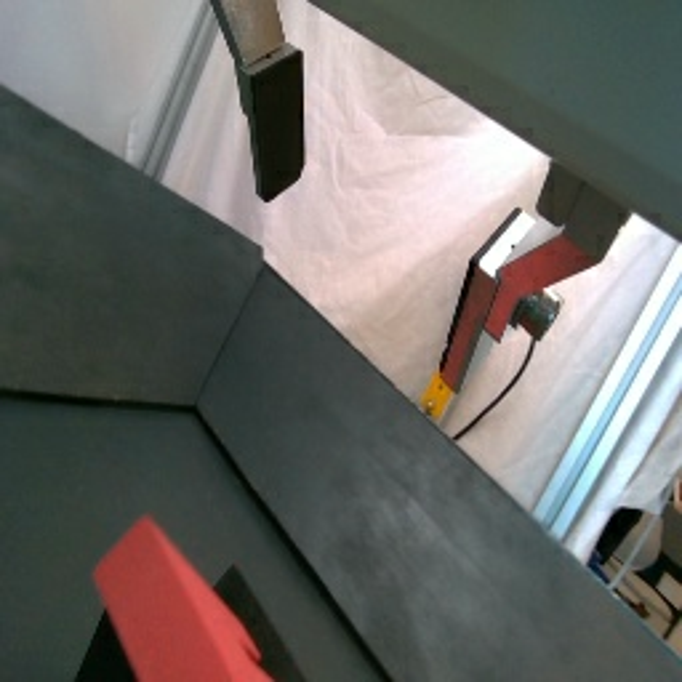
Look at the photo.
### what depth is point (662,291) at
approximately 498 millimetres

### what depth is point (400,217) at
approximately 675 millimetres

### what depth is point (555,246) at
approximately 90 millimetres

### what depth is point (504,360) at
approximately 579 millimetres

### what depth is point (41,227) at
approximately 381 millimetres

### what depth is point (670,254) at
approximately 510 millimetres

